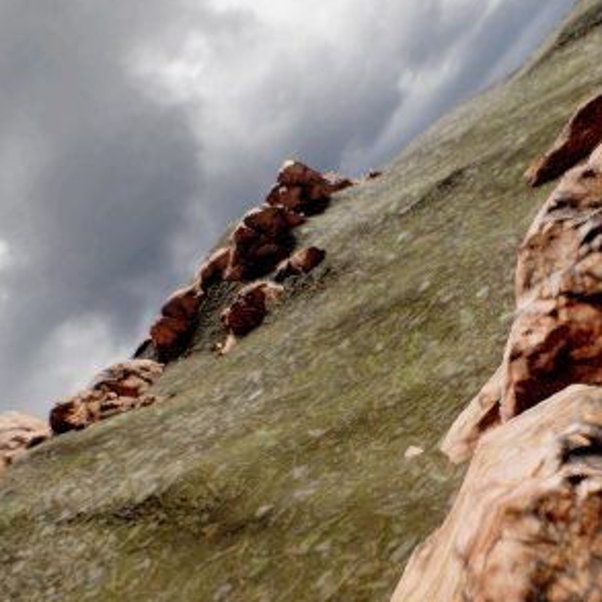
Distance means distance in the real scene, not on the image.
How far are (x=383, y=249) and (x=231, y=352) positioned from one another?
1744 centimetres

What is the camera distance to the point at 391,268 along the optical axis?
5543 cm

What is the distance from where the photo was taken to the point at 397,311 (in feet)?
151

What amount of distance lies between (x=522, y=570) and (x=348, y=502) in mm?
16883

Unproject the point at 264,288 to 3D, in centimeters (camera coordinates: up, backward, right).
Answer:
(96, -6882, -329)

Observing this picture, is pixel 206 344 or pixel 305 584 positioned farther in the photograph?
pixel 206 344

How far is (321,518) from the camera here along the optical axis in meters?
29.0

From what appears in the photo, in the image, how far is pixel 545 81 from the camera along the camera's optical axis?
74436 mm

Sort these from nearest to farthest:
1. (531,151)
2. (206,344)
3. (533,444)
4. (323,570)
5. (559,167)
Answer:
(533,444) → (323,570) → (559,167) → (531,151) → (206,344)

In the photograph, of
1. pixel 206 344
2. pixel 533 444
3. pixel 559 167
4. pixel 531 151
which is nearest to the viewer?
pixel 533 444

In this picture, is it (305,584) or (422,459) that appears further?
(422,459)

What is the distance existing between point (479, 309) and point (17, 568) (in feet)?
108

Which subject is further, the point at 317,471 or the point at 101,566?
the point at 101,566

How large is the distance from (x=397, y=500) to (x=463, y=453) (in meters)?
3.45

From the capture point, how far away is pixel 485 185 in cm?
5774

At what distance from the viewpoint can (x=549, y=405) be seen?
57.5ft

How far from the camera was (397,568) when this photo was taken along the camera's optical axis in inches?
920

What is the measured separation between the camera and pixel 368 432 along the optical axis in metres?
33.4

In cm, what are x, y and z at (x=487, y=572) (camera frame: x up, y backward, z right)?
(-599, -1356, 415)

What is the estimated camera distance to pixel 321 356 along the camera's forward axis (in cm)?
4877

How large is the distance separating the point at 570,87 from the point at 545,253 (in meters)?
46.0

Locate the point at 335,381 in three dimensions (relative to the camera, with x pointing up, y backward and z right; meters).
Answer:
(-5.39, -42.88, 2.52)

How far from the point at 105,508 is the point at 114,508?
1.20m
